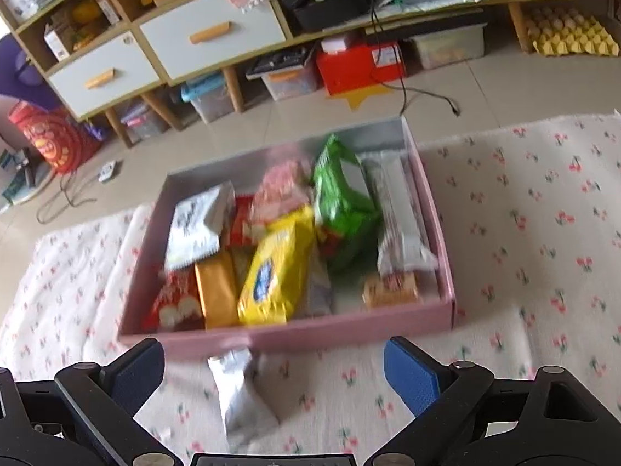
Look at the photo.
Which side, left or right, should the arm veer to deliberately nudge the white packet at (198, 216)?
(A) right
(B) left
B
Suppose a robot drags the white packet at (198, 216) a little to the left. Relative to the image, is that toward the centre or away from the centre?
(A) toward the centre
(B) away from the centre
B
